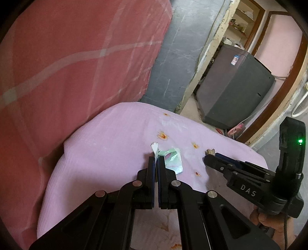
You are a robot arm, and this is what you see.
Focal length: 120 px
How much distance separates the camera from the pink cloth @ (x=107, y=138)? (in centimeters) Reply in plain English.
The depth of the pink cloth @ (x=107, y=138) is 14.4 cm.

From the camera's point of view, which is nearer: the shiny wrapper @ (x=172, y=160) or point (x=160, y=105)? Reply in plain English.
Of the shiny wrapper @ (x=172, y=160) and point (x=160, y=105), nearest the camera position is the shiny wrapper @ (x=172, y=160).

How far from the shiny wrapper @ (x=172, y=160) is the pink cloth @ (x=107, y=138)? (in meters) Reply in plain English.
In the real scene, the pink cloth @ (x=107, y=138) and the shiny wrapper @ (x=172, y=160) are separated by 0.086 m, point to point.

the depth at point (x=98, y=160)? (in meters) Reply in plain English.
Point (x=98, y=160) has a depth from the camera of 0.116 m.

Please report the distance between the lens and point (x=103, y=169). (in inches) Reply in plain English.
The depth of point (x=103, y=169) is 4.3 in.

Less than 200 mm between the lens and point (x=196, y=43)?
No.

